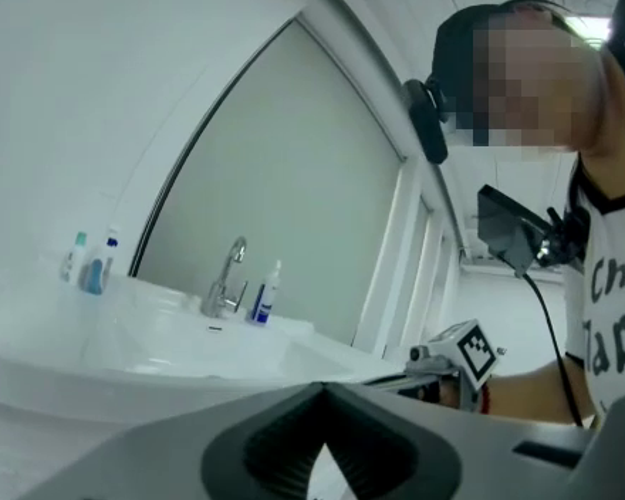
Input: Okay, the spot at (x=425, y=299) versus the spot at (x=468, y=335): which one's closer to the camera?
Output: spot at (x=468, y=335)
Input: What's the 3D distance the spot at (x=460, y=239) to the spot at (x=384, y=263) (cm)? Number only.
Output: 214
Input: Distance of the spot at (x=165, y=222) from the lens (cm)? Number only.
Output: 72
